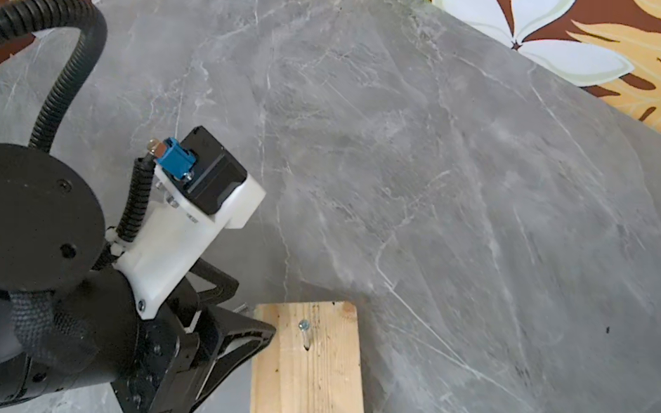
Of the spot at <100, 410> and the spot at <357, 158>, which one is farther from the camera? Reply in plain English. That would be the spot at <357, 158>.
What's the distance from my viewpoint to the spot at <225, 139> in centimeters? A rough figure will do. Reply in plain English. The spot at <225, 139> sits about 48 cm away.
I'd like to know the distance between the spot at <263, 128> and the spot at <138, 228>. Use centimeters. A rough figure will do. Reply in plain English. It comes to 26 cm.
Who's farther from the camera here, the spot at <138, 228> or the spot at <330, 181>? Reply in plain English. It's the spot at <330, 181>.
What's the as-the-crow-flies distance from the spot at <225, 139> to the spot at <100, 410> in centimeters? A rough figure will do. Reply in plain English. Best guess: 25 cm.
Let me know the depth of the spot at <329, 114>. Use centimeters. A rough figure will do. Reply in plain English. 50 cm or so.
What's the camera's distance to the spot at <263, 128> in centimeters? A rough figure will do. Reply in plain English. It's about 49 cm away.
